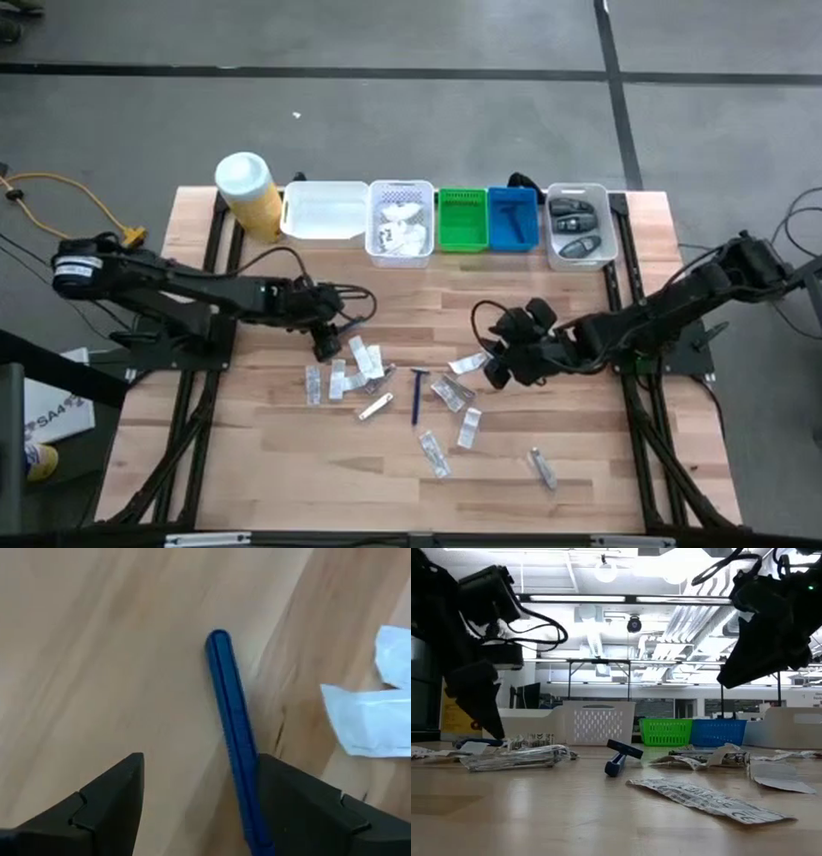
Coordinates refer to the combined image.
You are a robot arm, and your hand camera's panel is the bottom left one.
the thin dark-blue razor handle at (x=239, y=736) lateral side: Right
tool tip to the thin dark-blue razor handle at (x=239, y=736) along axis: 0.5 in
